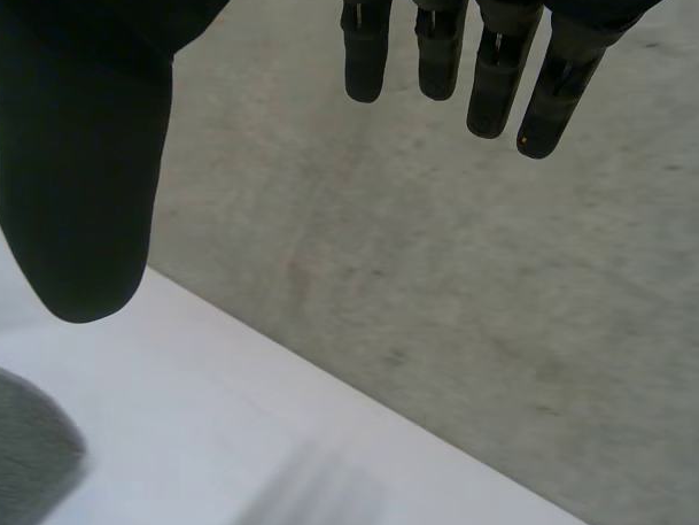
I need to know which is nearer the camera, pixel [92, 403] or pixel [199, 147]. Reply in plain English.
Pretty sure it's pixel [92, 403].
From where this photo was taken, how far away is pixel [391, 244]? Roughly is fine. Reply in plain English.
Looks like 64 centimeters.
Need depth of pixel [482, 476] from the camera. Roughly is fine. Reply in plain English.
I'd say 56 centimeters.
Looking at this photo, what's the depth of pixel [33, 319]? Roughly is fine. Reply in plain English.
It's about 47 centimeters away.
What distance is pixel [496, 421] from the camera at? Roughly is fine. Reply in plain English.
That's 62 centimeters.
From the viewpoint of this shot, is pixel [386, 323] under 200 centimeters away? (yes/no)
yes
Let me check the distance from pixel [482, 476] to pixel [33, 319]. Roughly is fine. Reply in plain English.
That's roughly 54 centimeters.
